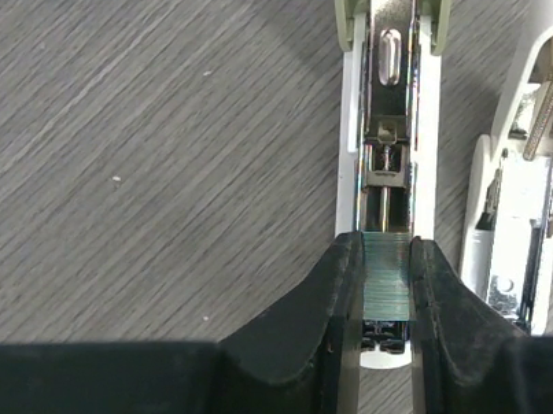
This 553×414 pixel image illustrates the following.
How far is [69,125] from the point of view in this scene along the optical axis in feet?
0.671

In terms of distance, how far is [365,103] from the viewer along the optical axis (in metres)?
0.159

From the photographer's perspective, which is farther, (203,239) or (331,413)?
(203,239)

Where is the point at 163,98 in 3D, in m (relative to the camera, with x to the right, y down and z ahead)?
(-0.035, -0.035, 0.198)

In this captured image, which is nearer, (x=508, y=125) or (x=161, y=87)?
(x=508, y=125)

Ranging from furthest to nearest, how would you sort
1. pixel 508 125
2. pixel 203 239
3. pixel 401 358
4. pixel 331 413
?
pixel 203 239
pixel 401 358
pixel 508 125
pixel 331 413

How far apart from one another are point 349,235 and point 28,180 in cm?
11.7

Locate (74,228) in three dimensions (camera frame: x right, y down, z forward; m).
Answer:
(-0.062, 0.006, 0.204)

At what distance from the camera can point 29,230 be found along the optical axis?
0.207 m

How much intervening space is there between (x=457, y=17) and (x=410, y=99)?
0.149 ft

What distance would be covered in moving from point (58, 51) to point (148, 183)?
5.2 cm

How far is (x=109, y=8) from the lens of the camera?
202 millimetres

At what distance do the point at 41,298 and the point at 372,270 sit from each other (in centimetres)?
11.0

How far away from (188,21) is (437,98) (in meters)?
0.088

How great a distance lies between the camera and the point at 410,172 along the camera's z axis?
0.505 feet

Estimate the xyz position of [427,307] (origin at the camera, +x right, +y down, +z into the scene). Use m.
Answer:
(0.025, 0.016, 0.094)

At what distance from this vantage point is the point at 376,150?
6.18 inches

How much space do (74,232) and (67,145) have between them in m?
0.028

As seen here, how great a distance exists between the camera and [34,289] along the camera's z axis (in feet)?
0.679

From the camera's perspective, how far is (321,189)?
188mm

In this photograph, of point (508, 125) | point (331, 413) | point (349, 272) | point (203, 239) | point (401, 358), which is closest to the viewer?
point (331, 413)

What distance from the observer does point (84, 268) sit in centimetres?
20.4

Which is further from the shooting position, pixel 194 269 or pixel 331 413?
pixel 194 269
